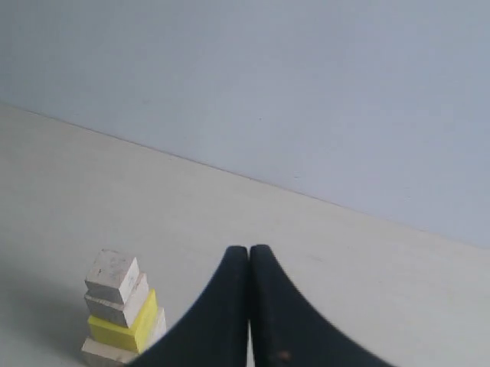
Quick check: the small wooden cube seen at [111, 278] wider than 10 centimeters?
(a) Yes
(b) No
b
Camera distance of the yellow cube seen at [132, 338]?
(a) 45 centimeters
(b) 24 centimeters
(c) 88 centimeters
a
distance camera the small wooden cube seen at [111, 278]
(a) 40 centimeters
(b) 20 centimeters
a
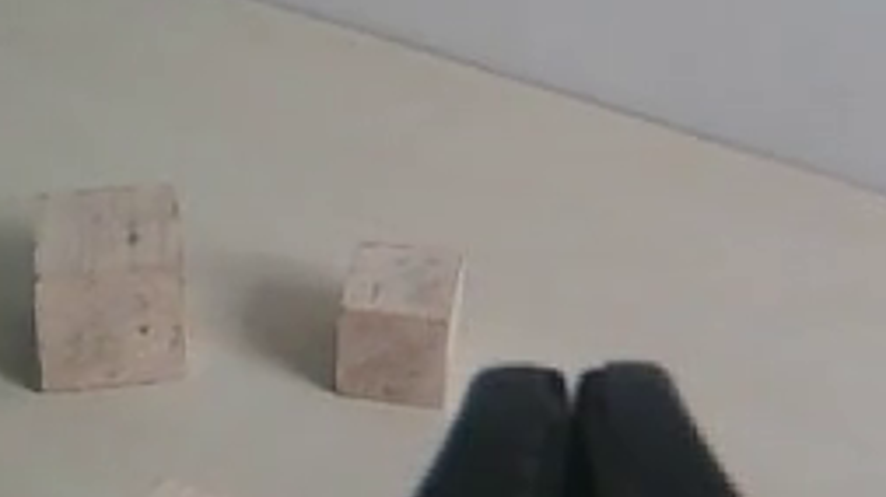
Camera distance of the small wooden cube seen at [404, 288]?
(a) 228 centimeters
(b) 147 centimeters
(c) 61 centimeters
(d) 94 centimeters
c
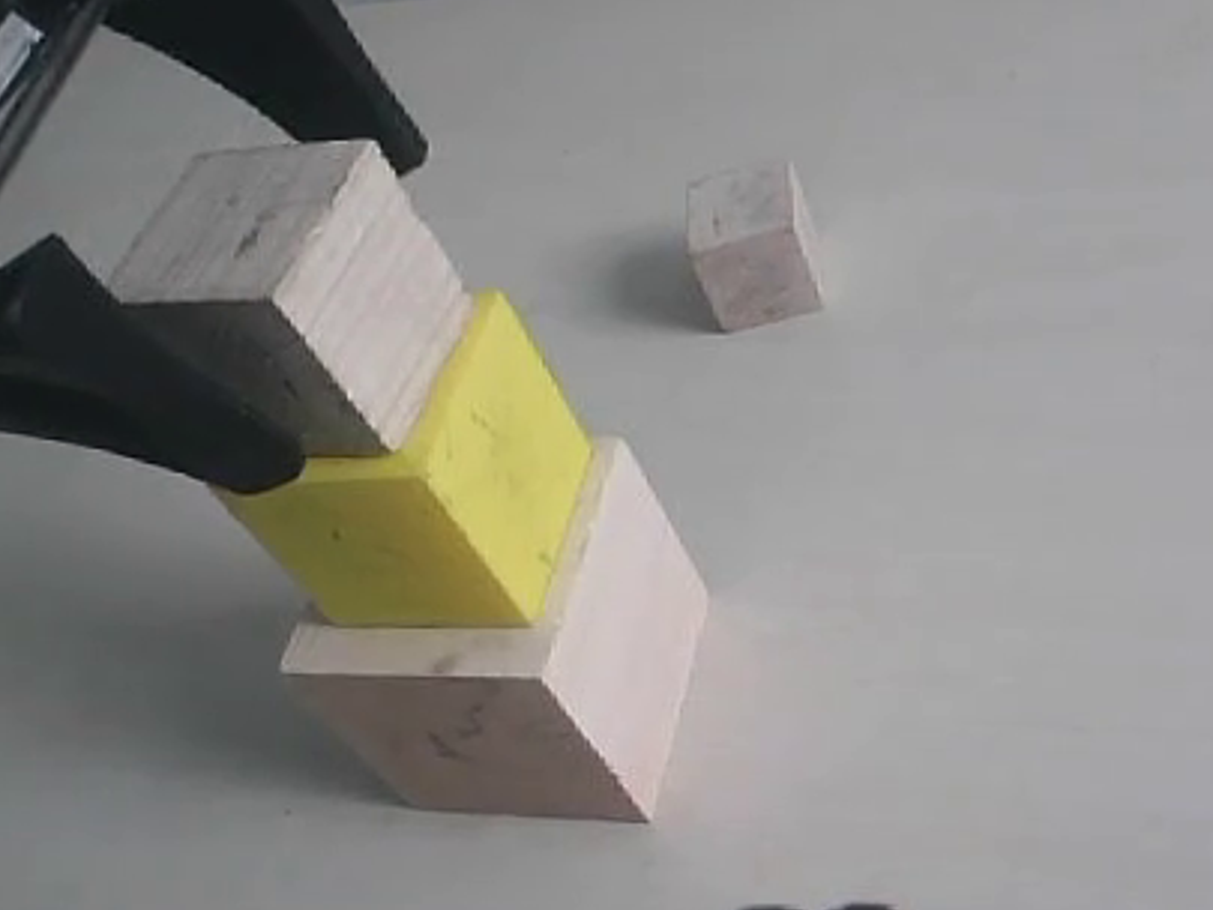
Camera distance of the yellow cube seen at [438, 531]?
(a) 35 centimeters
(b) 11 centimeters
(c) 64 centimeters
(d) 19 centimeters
a
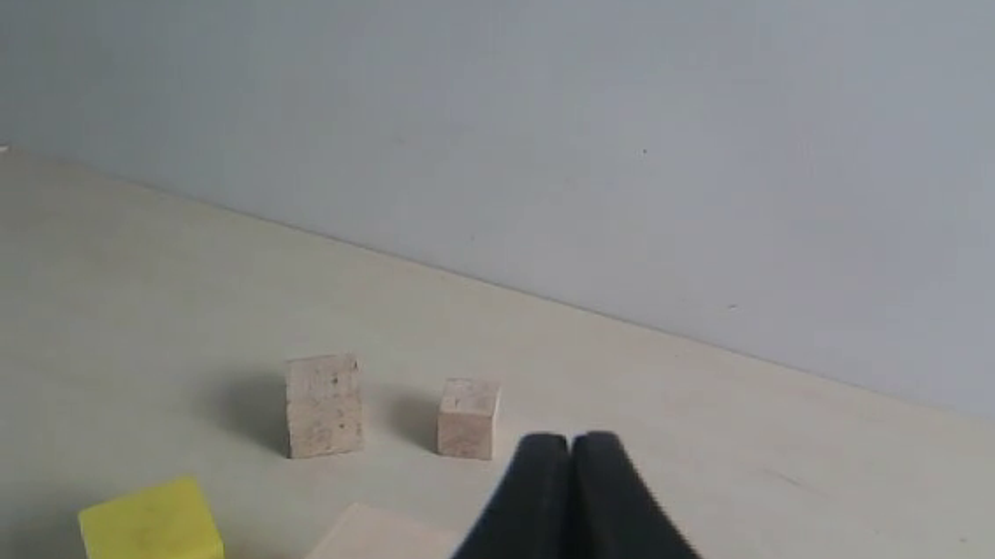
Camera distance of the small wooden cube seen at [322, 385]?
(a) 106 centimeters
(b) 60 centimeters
b
